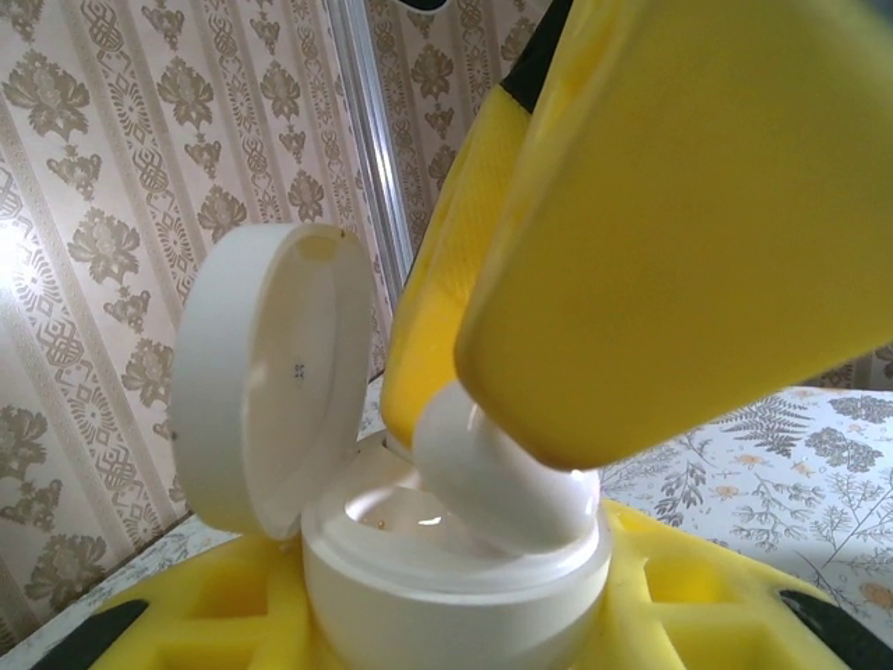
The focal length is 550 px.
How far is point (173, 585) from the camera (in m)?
0.063
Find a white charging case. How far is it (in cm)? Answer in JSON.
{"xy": [410, 592], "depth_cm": 5.3}
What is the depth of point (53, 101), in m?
0.485
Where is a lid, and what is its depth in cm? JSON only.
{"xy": [233, 415], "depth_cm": 5.2}
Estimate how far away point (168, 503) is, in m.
0.584
